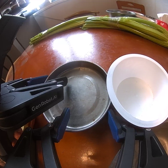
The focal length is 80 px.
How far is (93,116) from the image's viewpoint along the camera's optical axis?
0.398 feet

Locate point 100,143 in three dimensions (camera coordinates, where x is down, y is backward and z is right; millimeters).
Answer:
(96, -101, 25)

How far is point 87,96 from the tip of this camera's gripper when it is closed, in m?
0.026

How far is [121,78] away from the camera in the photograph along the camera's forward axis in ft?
0.419

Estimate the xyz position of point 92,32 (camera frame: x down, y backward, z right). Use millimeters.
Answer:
(-211, -272, 30)

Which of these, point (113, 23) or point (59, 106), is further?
point (113, 23)

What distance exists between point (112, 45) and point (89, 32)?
0.133 metres

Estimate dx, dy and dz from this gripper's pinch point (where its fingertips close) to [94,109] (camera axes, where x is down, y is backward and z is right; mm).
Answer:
(-1, -1, 8)

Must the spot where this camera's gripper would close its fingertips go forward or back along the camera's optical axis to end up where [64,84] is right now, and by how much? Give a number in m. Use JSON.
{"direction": "forward", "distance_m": 0.026}

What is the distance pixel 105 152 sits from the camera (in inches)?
3.55

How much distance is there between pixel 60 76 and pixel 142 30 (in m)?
0.303

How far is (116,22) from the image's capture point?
0.215 metres

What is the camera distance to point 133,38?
0.206 m

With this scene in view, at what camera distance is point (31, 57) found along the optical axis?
305 mm

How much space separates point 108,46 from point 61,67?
0.467ft

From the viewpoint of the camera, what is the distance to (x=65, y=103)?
146 mm

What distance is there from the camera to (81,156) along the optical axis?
94 mm

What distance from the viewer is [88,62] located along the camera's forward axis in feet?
0.516

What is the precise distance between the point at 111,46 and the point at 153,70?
14.0 cm

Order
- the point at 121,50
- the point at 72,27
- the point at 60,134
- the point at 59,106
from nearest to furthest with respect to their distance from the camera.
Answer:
the point at 60,134 < the point at 59,106 < the point at 121,50 < the point at 72,27

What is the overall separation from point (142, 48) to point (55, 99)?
0.855 feet

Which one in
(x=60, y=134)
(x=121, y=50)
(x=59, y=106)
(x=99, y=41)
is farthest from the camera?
(x=99, y=41)

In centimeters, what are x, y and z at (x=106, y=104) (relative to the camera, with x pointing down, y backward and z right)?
(3.3, -12.5, 3.8)

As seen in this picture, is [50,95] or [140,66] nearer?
[50,95]

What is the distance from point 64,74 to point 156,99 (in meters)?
0.192

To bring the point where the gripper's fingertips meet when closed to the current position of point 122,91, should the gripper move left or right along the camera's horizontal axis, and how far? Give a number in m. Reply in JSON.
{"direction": "right", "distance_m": 0.059}

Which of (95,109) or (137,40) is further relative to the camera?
(137,40)
